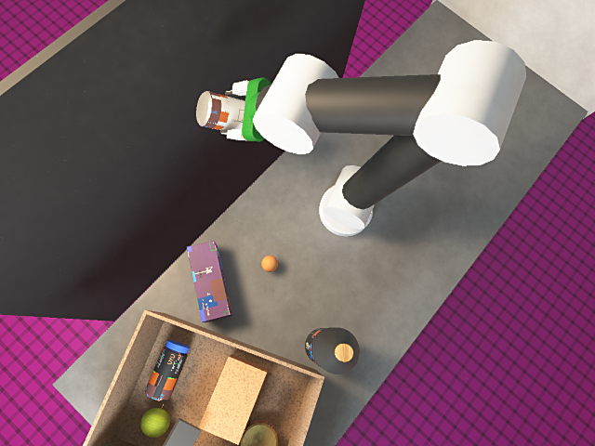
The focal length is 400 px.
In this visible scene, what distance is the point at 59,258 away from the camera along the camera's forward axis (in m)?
1.10

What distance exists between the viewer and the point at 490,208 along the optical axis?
1.14 meters

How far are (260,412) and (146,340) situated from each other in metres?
0.32

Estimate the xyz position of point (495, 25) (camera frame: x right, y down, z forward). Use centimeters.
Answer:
(61.2, -61.2, 124.3)

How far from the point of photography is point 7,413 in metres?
1.71

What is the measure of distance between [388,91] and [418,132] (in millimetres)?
71

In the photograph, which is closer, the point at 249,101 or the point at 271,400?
the point at 249,101

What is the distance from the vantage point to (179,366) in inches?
36.51

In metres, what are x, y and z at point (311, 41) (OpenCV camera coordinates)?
(0.051, -0.645, 1.424)

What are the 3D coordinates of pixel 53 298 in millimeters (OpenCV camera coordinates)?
(-748, 232, 1229)

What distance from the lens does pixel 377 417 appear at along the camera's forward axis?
5.924 feet

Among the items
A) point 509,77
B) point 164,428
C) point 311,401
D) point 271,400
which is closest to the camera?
point 509,77

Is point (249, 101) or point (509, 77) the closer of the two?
point (509, 77)

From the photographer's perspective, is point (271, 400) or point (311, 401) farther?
point (271, 400)

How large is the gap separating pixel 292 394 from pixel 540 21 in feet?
4.02

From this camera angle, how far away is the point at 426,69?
4.075 feet

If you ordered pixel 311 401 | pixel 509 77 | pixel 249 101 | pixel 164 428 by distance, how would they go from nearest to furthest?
pixel 509 77
pixel 249 101
pixel 311 401
pixel 164 428

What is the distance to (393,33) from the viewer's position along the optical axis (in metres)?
2.35

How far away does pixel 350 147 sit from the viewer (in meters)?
1.16

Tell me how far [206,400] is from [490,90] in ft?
2.87

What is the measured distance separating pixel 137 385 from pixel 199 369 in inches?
5.83

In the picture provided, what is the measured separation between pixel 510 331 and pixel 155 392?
171.9 centimetres

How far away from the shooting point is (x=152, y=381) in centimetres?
90.6
